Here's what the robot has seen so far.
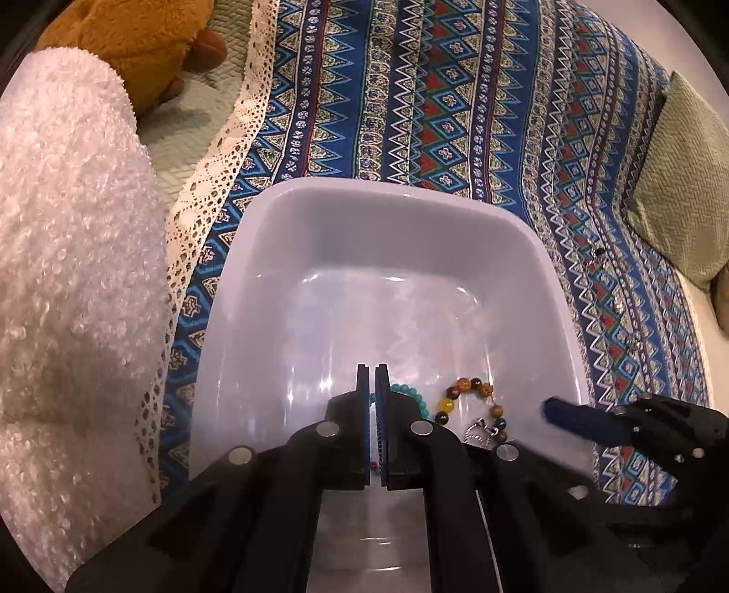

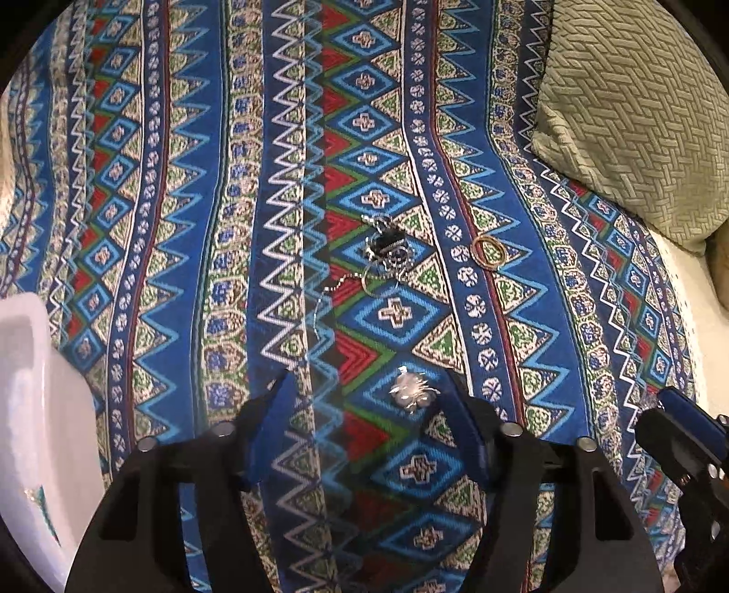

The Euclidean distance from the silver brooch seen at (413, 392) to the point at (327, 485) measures 56 millimeters.
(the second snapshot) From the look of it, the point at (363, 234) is 148 millimeters from the camera.
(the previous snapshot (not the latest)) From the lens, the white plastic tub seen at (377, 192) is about 174 millimeters away.
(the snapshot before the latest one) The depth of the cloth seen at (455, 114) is 261 millimeters.
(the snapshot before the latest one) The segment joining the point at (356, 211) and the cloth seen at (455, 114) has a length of 210 millimeters.
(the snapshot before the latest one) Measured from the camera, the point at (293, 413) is 165 millimeters away.
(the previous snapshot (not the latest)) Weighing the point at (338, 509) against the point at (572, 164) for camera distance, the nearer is the point at (338, 509).
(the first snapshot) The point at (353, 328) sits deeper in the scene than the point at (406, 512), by 57 millimeters.
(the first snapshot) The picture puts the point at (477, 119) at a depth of 263 millimeters.
